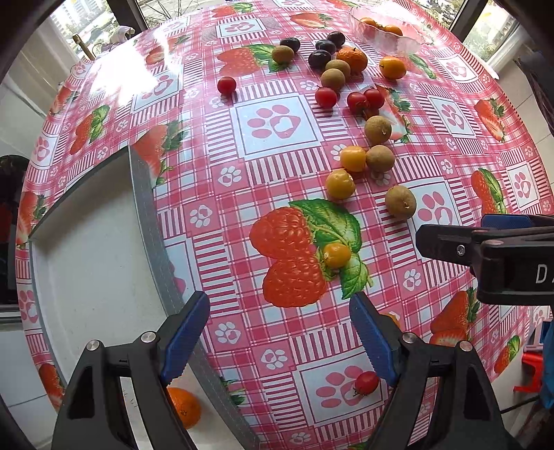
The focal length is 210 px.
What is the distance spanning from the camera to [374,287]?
0.507ft

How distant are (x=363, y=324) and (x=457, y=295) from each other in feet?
0.493

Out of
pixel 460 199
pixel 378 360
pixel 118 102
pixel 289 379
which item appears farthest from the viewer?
pixel 118 102

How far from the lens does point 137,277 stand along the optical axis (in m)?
0.152

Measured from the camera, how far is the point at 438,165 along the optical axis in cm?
17.3

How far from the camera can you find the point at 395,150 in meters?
0.174

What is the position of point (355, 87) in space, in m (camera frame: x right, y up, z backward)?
(0.088, 0.170, -0.189)

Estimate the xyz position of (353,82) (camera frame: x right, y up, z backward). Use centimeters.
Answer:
(8.6, 17.8, -19.1)

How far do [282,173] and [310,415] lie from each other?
211 mm

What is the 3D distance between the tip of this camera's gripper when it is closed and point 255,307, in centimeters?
3.4

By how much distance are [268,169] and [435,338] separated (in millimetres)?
218

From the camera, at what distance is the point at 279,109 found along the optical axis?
182 millimetres

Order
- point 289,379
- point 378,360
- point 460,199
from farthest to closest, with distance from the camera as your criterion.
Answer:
point 460,199 → point 289,379 → point 378,360

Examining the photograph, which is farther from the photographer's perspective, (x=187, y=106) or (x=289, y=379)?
(x=187, y=106)

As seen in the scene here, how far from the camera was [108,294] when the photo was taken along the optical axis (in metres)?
0.149

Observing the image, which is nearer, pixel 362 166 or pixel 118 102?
pixel 362 166

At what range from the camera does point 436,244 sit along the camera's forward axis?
9.7cm

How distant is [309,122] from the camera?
0.588ft

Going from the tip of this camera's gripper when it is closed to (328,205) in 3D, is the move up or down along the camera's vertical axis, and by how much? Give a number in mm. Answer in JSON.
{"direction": "up", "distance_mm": 59}

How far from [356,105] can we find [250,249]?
164 millimetres

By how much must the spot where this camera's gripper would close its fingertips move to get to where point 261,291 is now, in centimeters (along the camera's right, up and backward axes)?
(-1.3, -0.6, -2.4)

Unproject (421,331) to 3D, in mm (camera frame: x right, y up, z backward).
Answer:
(127, -85, -146)

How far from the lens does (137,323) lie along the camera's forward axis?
145mm

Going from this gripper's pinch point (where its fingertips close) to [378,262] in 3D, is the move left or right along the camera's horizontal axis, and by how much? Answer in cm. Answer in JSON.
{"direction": "right", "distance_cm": 8.0}

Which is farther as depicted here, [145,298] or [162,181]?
[162,181]

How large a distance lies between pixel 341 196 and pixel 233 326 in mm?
128

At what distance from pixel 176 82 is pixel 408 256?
0.319m
